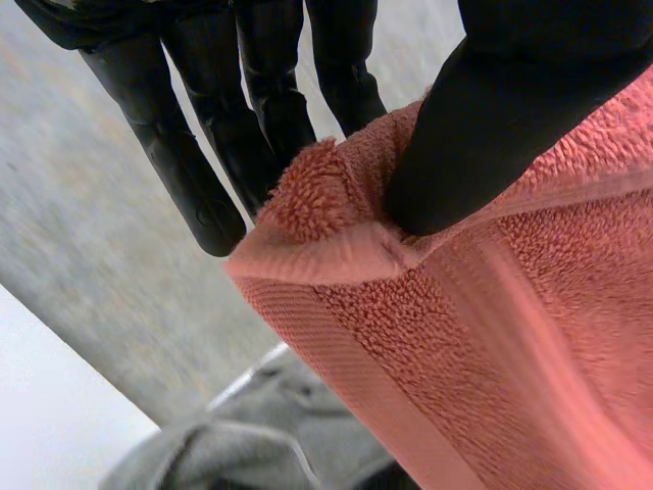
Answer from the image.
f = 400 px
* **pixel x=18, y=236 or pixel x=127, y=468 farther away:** pixel x=18, y=236
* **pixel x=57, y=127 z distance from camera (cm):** 56.5
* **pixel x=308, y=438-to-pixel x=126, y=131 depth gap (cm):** 19.8
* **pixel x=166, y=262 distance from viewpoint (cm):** 63.4
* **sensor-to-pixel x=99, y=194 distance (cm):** 59.3
